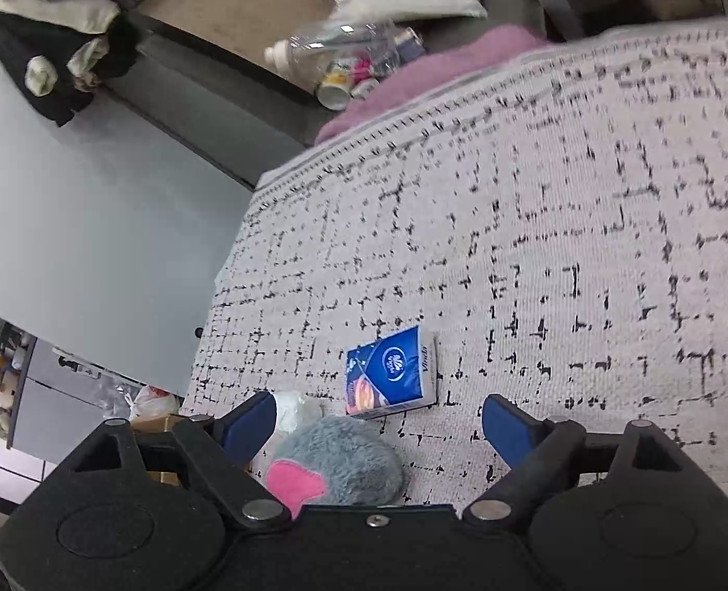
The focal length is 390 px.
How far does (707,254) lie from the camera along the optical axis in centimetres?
14.6

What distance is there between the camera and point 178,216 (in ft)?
4.445

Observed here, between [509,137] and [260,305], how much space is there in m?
0.314

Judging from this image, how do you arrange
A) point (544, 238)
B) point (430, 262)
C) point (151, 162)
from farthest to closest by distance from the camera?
point (151, 162), point (430, 262), point (544, 238)

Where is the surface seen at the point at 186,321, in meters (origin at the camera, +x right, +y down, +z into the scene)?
(-0.677, 0.096, 1.366)

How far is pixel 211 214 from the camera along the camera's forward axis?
1460 millimetres

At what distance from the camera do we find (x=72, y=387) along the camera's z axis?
6.071 ft

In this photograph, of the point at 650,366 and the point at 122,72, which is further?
the point at 122,72

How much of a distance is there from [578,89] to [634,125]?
6.3 centimetres

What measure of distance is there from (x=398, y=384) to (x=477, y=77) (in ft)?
1.020

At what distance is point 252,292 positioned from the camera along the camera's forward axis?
45.9 cm

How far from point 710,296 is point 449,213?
0.204 m

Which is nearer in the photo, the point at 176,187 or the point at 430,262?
the point at 430,262

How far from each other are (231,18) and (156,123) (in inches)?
35.78

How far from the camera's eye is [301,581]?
0.041m

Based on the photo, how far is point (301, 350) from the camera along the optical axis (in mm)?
363

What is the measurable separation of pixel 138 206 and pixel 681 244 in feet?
4.927

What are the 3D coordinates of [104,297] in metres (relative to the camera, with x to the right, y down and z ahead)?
(-0.907, 0.001, 1.136)

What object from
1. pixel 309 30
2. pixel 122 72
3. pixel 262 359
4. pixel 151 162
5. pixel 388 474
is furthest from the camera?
pixel 151 162

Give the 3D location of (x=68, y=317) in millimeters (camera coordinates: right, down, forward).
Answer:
(-1006, 68, 1036)

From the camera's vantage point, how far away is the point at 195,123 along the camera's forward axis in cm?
124.2

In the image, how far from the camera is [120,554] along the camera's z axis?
0.124 ft

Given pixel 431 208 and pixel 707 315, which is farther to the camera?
pixel 431 208
